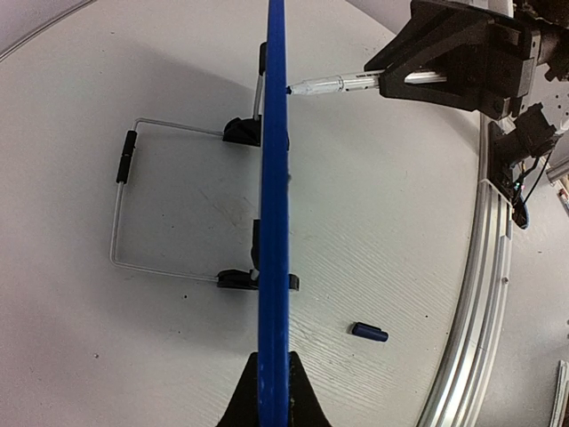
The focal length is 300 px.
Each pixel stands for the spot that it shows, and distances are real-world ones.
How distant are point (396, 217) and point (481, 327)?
8.11 inches

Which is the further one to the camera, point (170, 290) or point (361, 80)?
point (170, 290)

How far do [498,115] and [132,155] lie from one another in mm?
322

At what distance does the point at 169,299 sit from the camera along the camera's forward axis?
0.246 meters

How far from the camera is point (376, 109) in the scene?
1.412 feet

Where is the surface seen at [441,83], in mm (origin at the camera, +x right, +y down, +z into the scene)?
(107, -81, 166)

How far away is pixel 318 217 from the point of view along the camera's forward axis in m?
0.324

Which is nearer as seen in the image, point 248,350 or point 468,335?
point 248,350

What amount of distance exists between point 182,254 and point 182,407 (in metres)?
0.139

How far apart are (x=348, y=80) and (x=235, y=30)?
342 mm

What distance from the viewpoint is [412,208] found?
1.234ft

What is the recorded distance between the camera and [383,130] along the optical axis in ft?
1.368

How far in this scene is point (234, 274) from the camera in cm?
27.0

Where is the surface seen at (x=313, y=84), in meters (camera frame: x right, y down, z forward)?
(0.019, -0.063, 0.147)

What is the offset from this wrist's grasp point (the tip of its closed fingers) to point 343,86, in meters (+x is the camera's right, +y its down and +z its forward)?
(0.035, -0.117, 0.057)

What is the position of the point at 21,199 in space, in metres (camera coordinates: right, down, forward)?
(-0.254, -0.008, 0.228)

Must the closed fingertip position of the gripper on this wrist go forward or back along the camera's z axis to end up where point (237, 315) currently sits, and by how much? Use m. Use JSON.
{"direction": "forward", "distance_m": 0.166}

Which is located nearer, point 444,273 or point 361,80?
point 361,80

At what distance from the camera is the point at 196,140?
313mm

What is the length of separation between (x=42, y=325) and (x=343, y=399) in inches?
11.52

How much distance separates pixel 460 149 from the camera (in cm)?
47.8

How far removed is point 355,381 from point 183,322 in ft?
0.589

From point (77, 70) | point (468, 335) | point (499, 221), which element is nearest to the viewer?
point (77, 70)

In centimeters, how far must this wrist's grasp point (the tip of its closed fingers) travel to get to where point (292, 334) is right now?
18.7

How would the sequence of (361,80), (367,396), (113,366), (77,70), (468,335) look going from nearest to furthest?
(361,80) < (113,366) < (367,396) < (77,70) < (468,335)

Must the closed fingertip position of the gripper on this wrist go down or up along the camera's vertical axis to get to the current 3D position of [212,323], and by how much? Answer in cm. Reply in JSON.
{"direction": "down", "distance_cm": 5.0}

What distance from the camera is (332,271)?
1.001ft
